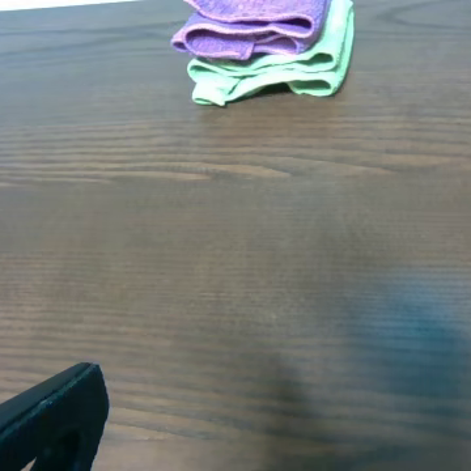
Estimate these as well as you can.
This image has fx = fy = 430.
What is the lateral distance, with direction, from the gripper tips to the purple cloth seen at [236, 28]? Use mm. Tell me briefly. From here, 49 millimeters to the left.
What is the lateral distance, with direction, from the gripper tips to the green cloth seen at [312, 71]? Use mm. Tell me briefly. From here, 14 millimeters to the right.
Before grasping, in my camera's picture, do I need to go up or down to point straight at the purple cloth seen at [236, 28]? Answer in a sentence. It's up.
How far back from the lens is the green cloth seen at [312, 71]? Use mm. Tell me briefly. Depth: 361 millimeters.
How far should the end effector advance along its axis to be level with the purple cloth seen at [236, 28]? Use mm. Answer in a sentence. The purple cloth seen at [236, 28] is 314 millimeters ahead.
